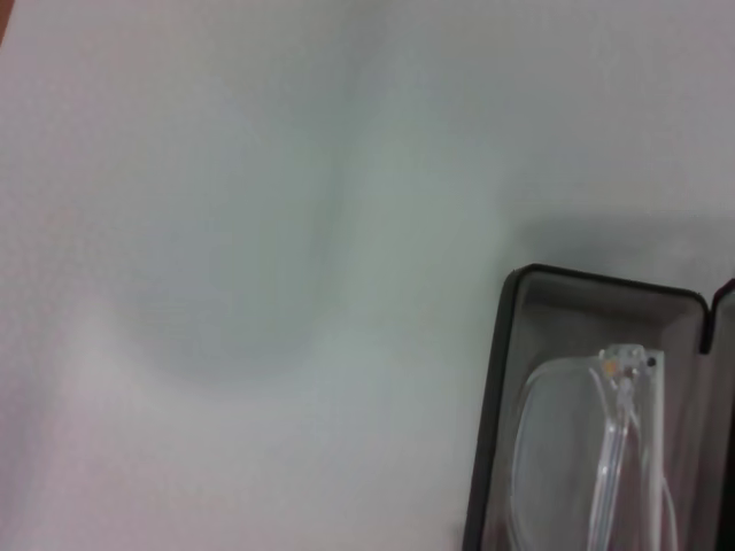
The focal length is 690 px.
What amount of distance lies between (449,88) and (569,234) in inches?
2.72

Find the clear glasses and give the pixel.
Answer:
[573,458]

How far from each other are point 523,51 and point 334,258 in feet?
0.344

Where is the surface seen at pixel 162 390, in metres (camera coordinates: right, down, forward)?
(-0.071, 0.038, 0.233)

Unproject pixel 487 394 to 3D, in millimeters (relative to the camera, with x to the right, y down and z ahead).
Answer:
(40, 41, 247)

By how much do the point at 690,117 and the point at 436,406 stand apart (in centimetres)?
14.6

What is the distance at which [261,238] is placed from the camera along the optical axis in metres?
0.241

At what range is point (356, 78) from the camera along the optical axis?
0.250 m

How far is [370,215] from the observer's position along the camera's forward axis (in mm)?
247

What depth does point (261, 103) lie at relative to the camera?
0.802 feet

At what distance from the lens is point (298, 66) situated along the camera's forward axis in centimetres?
24.7

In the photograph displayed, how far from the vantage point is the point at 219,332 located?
0.236m

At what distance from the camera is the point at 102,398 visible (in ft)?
0.754

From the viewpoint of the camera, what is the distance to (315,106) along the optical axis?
0.247m

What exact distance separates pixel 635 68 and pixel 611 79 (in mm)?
11
